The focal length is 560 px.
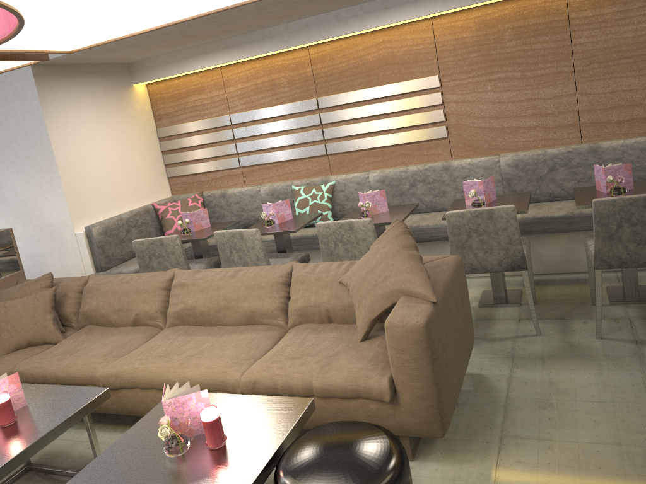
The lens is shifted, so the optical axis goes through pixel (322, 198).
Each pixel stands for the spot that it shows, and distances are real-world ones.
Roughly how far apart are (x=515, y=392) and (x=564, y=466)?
1.78ft

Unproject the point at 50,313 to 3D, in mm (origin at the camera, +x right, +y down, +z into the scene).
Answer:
(-1642, 697, 3363)

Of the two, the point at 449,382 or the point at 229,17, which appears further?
the point at 229,17

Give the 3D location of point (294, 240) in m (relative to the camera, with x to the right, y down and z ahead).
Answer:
(-0.24, 0.35, 4.61)

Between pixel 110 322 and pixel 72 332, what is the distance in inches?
13.0

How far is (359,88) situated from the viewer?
4.71m

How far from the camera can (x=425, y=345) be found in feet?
6.87

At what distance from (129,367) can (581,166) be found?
3.27 metres

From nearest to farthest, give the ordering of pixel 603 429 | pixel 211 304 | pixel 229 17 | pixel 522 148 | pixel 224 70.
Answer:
pixel 603 429
pixel 211 304
pixel 229 17
pixel 522 148
pixel 224 70

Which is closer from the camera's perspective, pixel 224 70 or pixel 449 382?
pixel 449 382

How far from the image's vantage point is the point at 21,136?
4536mm

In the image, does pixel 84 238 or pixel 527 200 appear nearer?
pixel 527 200

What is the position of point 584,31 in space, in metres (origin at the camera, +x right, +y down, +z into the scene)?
(1.87, -1.19, 3.98)

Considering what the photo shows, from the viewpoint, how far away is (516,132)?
4.31 m

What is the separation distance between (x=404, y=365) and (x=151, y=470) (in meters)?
0.96

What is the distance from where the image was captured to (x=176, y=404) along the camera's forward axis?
1.95 metres

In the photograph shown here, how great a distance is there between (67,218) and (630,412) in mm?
4093

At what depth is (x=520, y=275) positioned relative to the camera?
13.4 feet

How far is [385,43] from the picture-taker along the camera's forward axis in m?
4.54

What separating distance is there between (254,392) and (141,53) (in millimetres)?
3413

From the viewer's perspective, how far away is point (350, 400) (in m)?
2.27

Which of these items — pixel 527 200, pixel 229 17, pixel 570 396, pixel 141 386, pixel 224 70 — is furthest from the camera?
pixel 224 70

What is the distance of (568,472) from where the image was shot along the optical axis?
6.71 feet
